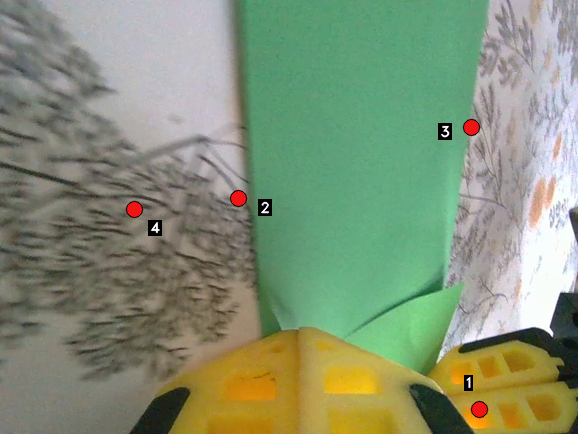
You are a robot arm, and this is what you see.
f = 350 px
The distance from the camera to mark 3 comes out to 15.4cm.
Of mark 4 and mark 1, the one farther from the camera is mark 1.
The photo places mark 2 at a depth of 7.5cm.
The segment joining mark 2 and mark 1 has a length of 13.5cm.
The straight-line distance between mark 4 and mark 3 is 14.7cm.
